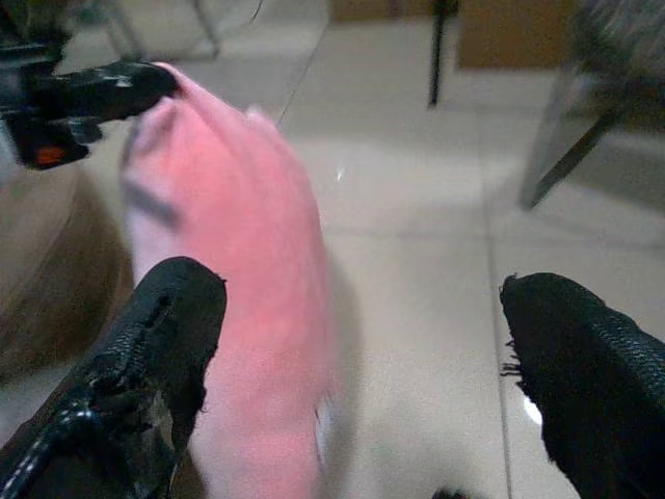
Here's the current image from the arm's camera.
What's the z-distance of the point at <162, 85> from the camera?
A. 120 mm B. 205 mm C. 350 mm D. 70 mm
C. 350 mm
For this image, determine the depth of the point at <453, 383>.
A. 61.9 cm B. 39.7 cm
A. 61.9 cm
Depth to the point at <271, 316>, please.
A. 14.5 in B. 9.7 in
A. 14.5 in
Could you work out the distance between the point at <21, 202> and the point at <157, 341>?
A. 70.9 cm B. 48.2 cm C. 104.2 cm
B. 48.2 cm
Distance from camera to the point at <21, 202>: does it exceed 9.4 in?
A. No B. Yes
B. Yes
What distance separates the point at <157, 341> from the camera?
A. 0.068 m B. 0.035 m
A. 0.068 m
